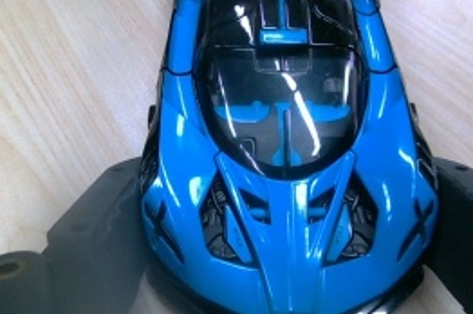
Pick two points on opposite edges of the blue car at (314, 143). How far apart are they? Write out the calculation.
Real size ≈ 5.8 cm
Opposite edges: (147, 143), (425, 143)
Size in pixels = 425 - 147 = 278 px
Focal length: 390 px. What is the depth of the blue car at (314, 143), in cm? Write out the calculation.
Distance from the camera = focal length × real size / size in pixels = 390 × 5.8 / 278 = 8.1 cm
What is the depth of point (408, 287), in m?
0.08
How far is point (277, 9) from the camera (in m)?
0.09
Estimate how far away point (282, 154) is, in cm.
8.8
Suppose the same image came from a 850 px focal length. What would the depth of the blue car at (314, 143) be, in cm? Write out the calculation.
Distance from the camera = focal length × real size / size in pixels = 850 × 5.8 / 278 = 17.7 cm
